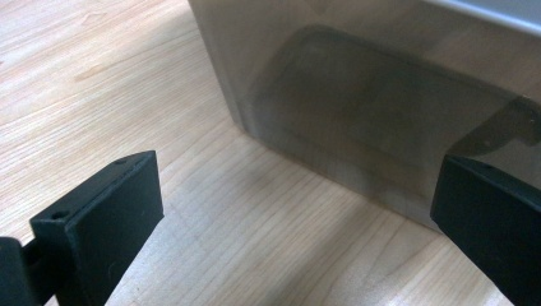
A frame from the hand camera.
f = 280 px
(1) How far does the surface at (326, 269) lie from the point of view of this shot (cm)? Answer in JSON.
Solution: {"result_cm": 13.8}
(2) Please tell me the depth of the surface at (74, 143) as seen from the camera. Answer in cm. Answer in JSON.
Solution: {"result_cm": 17.4}
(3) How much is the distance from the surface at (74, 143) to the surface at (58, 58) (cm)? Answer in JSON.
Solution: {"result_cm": 8.6}
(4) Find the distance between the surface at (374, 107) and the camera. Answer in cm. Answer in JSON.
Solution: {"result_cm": 10.3}
